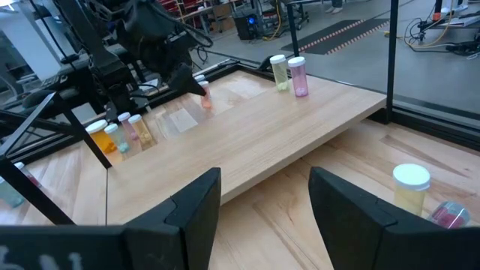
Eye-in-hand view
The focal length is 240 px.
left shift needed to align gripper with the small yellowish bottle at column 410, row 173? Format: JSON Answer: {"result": false}
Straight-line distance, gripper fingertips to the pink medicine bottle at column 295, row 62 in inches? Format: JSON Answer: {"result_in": 12.3}
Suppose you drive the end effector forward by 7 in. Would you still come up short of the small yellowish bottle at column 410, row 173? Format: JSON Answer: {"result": false}
